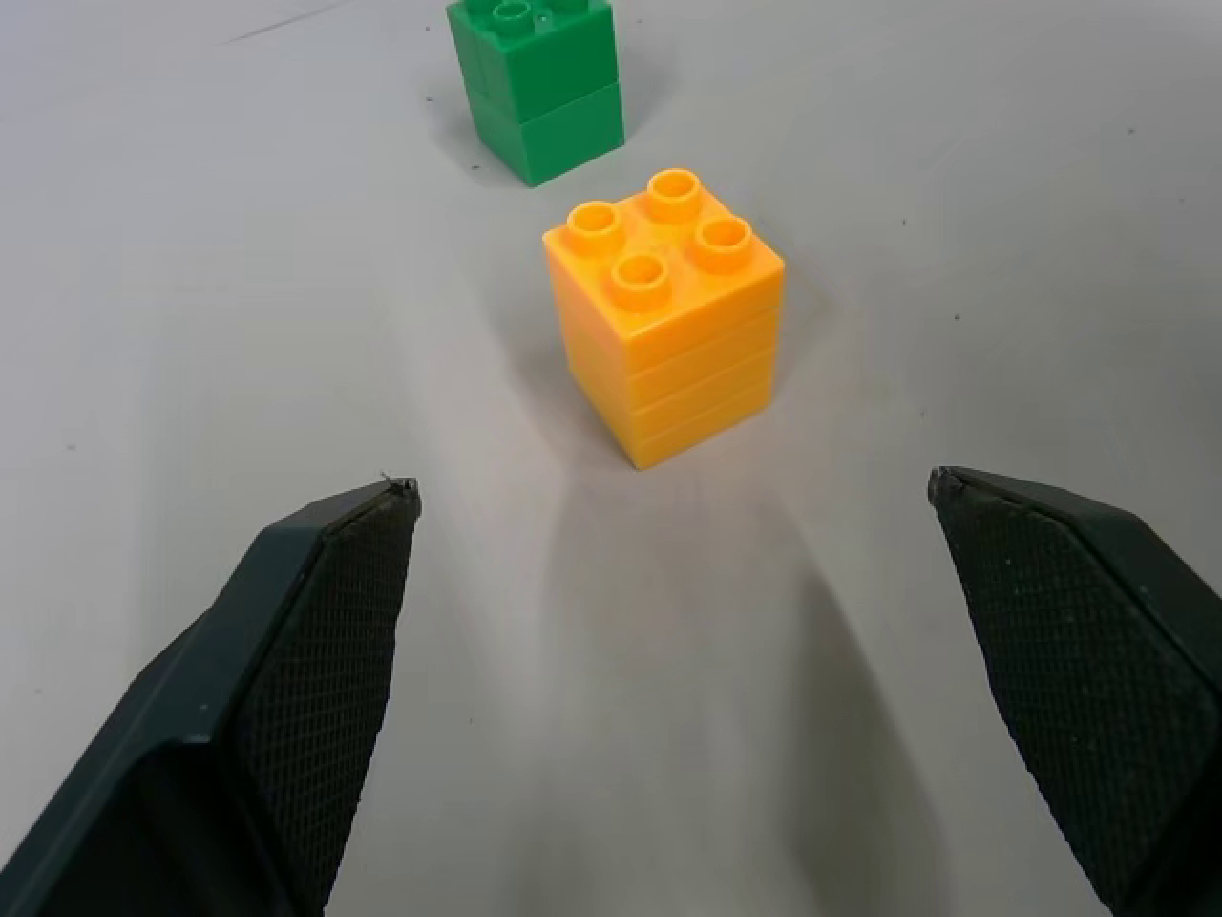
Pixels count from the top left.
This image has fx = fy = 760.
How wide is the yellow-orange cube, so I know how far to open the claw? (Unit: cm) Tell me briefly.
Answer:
Something like 4.5 centimetres.
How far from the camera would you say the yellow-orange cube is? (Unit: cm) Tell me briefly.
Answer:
About 12.5 centimetres from the camera.
